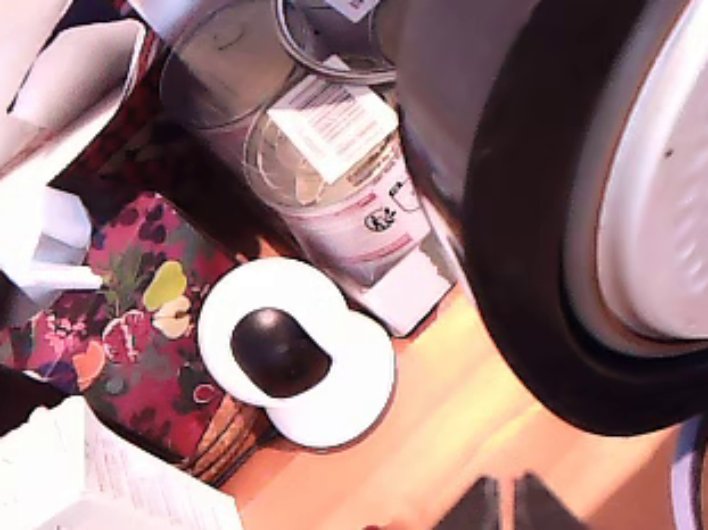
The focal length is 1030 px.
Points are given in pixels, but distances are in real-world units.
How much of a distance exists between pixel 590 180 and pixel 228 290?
0.351 metres

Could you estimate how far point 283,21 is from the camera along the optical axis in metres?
0.609

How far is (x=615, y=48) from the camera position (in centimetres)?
18.4

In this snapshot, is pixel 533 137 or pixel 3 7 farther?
pixel 3 7

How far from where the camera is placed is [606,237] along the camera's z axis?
221 mm

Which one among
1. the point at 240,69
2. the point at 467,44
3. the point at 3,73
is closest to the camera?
the point at 467,44

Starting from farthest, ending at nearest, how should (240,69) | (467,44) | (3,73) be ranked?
(240,69)
(3,73)
(467,44)

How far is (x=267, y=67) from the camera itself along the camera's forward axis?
602mm

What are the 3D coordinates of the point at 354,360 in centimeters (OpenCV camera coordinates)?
(0.0, 5.2, 56.5)

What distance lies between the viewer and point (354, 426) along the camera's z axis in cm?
58.2

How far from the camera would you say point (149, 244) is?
0.538 meters

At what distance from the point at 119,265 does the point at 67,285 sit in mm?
31

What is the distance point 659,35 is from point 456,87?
0.127ft

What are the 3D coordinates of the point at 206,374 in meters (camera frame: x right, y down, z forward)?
(-0.080, 0.060, 0.576)

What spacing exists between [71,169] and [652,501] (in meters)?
0.329

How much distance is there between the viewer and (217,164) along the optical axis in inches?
23.87

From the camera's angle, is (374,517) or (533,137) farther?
(374,517)

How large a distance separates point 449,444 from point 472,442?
0.043ft

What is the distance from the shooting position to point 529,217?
0.681 feet

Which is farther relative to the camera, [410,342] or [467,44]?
[410,342]

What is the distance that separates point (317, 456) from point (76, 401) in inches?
5.97

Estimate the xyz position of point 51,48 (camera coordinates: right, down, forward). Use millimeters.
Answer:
(-134, -97, 480)

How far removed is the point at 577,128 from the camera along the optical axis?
0.194m
